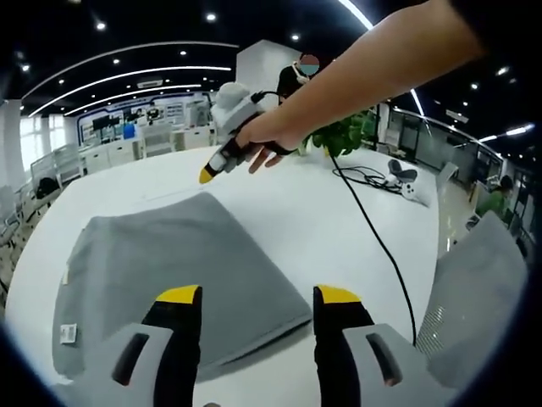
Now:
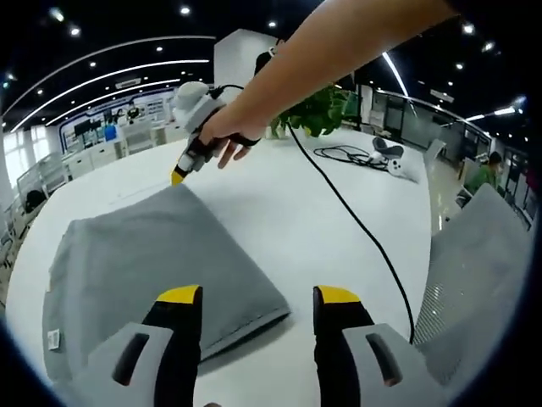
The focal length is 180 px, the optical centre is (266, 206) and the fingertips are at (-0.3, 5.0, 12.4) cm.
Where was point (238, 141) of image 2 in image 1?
[272, 148]
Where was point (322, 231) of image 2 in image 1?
[341, 247]
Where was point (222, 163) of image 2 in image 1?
[253, 168]
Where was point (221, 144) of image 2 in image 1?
[254, 149]
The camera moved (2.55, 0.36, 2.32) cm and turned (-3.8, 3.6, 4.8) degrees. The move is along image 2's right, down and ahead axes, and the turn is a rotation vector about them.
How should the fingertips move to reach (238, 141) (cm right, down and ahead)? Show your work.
Same point in image 1: (272, 148)
Lens distortion: too large to triangulate
Depth ~ 28.5 cm
Right of the camera ~ -4.7 cm
Down from the camera ~ -10.9 cm
Offset = (right, down, depth) - fingertips = (-4.7, -10.9, 28.5) - (-0.3, 5.0, 12.4) = (-4.4, -15.9, 16.1) cm
Between the fingers? no
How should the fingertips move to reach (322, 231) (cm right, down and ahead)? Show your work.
Same point in image 1: (341, 247)
Lens distortion: small
Corrected for the turn = (341, 247) rotated by (3.8, -3.6, -4.8) degrees = (330, 228)
Shift in x = 330 - 322 = 8 px, too small to triangulate
Depth ~ 26.9 cm
Right of the camera ~ 8.6 cm
Down from the camera ~ 3.9 cm
Offset = (right, down, depth) - fingertips = (8.6, 3.9, 26.9) - (-0.3, 5.0, 12.4) = (8.9, -1.1, 14.5) cm
Between the fingers? no
